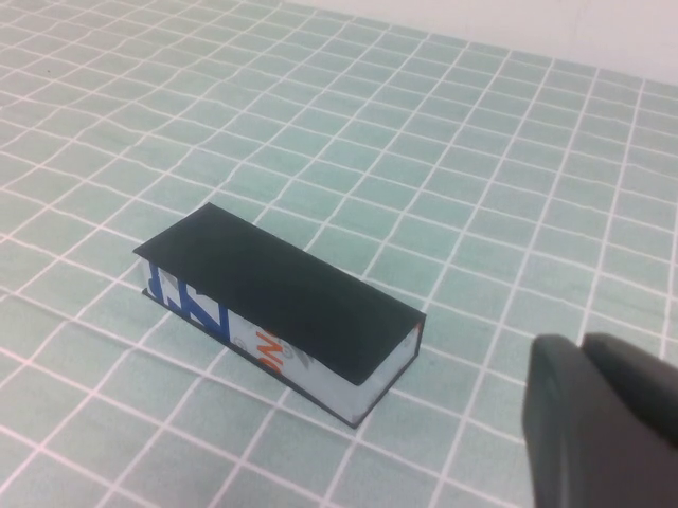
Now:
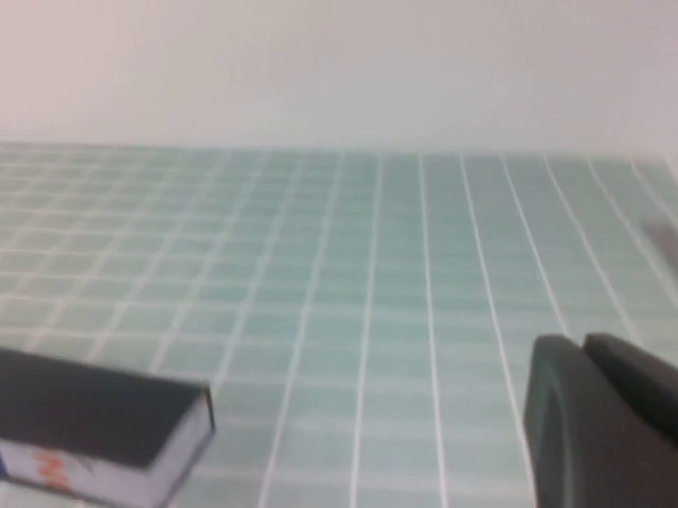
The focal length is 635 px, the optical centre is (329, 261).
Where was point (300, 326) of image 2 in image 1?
[519, 266]
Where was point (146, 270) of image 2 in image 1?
[371, 165]
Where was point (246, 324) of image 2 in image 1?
[462, 249]
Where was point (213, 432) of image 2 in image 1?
[415, 357]
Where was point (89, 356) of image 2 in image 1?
[309, 243]
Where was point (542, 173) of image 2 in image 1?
out of view
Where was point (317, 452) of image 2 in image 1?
[517, 409]
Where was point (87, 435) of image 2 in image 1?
[308, 331]
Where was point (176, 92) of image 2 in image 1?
out of view
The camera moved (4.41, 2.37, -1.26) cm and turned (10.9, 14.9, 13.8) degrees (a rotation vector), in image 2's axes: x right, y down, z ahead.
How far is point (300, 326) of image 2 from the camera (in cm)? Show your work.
In image 1: (519, 266)
Lens distortion: small
With the camera's turn undone = (519, 266) rotated by (-10.9, -14.9, -13.8) degrees = (361, 360)
Parallax in x = 361 − 300 = 61 px
Pixels from centre = 361 − 329 = 32 px
Depth = (focal length × move right − pixels from centre × move ahead) / parallax = (635 × 4.41 − 32 × (-1.26)) / 61 = (2800.35 − (-40.32)) / 61 = 2840.67 / 61 = 46.6 cm
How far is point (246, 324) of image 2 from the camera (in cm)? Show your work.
In image 1: (462, 249)
Lens distortion: small
With the camera's turn undone = (462, 249) rotated by (-10.9, -14.9, -13.8) degrees = (305, 358)
Parallax in x = 305 − 246 = 59 px
Pixels from centre = 305 − 329 = -24 px
Depth = (focal length × move right − pixels from centre × move ahead) / parallax = (635 × 4.41 − (-24) × (-1.26)) / 59 = (2800.35 − 30.24) / 59 = 2770.11 / 59 = 47.0 cm
